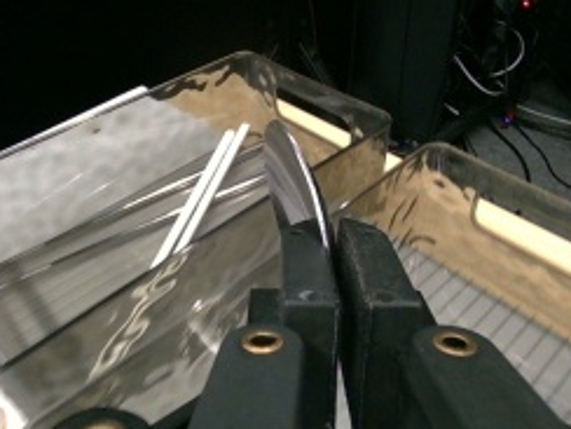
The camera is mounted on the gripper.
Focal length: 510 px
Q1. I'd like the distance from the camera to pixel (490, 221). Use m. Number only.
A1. 0.298

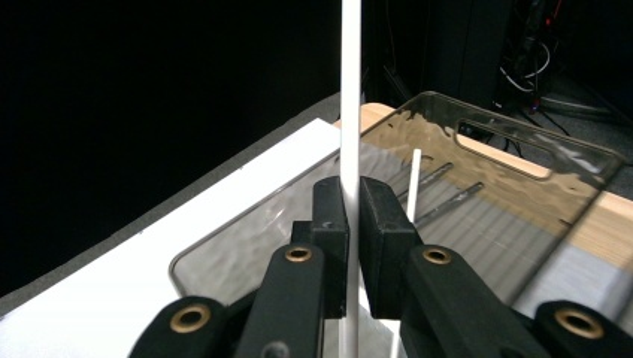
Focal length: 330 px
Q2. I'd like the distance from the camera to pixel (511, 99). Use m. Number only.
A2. 1.277

